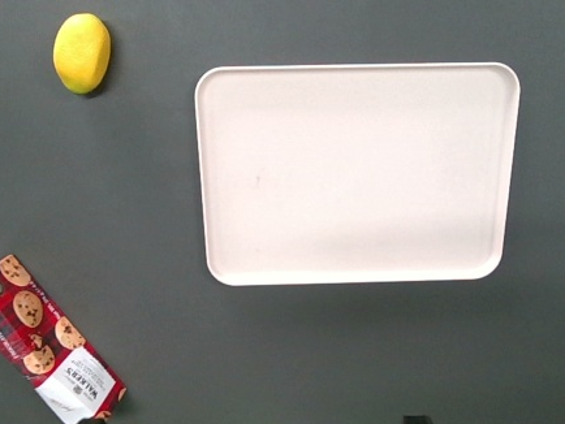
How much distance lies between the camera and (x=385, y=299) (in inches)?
24.90

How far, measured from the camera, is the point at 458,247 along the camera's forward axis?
0.62m

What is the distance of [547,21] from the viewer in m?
0.56

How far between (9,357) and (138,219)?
211mm

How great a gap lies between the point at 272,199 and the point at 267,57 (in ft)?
0.52

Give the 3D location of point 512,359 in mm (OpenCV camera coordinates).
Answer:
(306, 196, 651)

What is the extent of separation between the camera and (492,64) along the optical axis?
1.846 feet

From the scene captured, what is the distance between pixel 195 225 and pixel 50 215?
0.17 m

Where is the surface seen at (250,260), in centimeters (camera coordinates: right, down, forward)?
(-3.9, 6.1, 62.1)

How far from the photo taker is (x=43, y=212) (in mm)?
605

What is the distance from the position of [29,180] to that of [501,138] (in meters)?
0.55

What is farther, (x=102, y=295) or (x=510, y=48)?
(x=102, y=295)

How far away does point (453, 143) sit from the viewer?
58.8 cm

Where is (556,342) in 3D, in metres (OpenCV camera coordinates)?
(0.361, 0.172, 0.645)

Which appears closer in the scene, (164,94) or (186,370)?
(164,94)

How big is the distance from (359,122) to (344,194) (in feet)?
0.28

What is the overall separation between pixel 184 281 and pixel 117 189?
0.14 metres

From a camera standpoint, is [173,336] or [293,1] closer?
[293,1]

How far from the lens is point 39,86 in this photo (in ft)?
1.88

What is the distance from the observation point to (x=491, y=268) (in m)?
0.62

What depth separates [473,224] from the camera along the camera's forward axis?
610 millimetres
